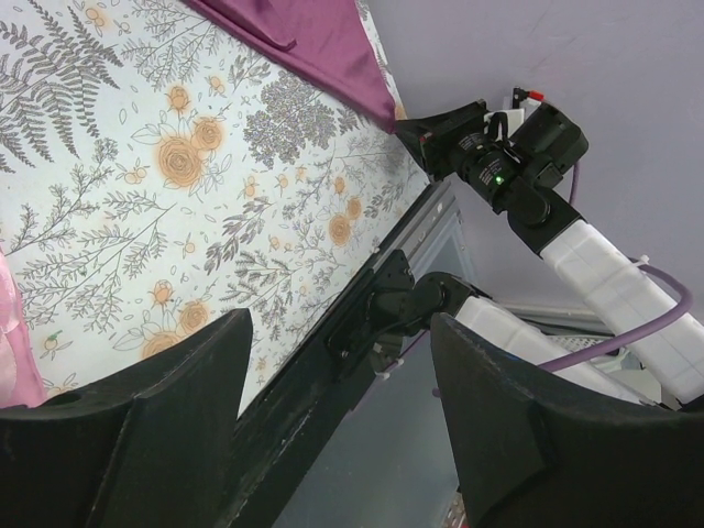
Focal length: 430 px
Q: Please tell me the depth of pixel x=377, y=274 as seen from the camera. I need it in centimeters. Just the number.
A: 60.0
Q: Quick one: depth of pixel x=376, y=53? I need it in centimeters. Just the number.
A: 60.1
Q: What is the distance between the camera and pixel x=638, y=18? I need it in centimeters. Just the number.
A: 47.7
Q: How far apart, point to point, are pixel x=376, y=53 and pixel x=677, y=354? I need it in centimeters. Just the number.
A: 50.3
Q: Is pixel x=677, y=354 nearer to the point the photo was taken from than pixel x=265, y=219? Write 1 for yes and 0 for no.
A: 1
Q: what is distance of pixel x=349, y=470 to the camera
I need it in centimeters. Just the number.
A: 57.2
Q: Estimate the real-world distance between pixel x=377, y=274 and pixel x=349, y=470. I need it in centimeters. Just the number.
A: 26.5
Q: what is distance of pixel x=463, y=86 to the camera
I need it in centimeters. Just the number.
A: 62.4
